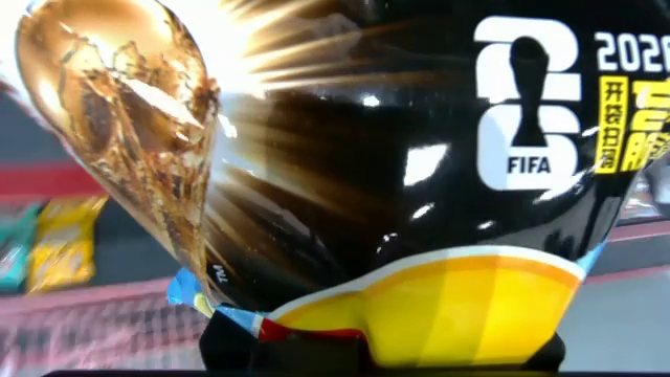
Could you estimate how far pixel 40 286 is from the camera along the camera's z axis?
0.659 metres

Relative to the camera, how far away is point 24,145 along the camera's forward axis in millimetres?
344

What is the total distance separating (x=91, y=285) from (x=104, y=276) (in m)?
0.026

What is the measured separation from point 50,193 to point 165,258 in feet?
1.238

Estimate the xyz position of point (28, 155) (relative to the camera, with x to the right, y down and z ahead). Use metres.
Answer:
(-0.304, -0.038, 0.338)

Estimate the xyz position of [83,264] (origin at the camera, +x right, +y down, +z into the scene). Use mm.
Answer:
(-505, 141, 684)

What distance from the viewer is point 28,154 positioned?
1.111 feet

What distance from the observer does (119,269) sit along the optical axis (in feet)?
2.263

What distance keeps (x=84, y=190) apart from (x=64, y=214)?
48.8 cm

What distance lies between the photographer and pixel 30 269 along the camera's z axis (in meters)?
0.671

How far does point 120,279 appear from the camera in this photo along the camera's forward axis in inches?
26.77

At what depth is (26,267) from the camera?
67.1 centimetres

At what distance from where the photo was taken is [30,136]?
1.146ft

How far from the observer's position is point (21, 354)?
56.0cm

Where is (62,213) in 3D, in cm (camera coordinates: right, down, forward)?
(-58.0, 4.1, 72.4)
